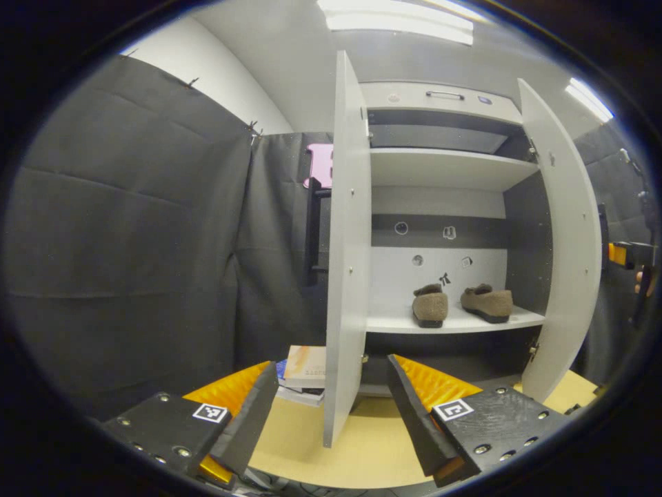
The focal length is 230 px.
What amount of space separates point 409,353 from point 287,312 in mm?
576

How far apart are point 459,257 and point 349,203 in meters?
0.633

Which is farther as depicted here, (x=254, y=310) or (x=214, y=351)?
(x=254, y=310)

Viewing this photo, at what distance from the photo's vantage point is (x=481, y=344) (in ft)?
1.946

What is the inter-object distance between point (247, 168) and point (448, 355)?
1.320m

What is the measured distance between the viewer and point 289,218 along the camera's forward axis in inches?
39.69

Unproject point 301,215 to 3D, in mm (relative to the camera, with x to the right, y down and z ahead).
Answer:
(-136, -173, 1007)

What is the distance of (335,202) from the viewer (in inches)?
8.35

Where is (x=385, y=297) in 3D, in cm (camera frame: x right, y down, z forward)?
(19.6, 19.9, 75.0)

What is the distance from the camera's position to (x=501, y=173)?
48.3cm

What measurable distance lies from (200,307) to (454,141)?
1186 mm

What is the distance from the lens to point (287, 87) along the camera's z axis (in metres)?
1.462

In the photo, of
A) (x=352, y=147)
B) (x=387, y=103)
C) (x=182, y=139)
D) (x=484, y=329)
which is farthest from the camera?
(x=182, y=139)

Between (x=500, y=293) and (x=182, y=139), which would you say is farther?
(x=182, y=139)

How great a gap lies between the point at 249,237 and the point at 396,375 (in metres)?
1.002

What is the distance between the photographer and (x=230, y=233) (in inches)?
37.54

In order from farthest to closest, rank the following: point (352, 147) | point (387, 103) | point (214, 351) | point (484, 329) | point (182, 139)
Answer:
point (214, 351), point (182, 139), point (387, 103), point (484, 329), point (352, 147)

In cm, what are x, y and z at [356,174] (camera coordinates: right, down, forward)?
(3.3, -10.9, 27.3)

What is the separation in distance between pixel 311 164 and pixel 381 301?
2.733 ft

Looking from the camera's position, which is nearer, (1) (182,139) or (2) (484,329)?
(2) (484,329)

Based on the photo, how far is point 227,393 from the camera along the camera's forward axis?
0.094 m

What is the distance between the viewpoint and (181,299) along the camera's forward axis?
66.6 cm

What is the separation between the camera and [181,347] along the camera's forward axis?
0.619 metres
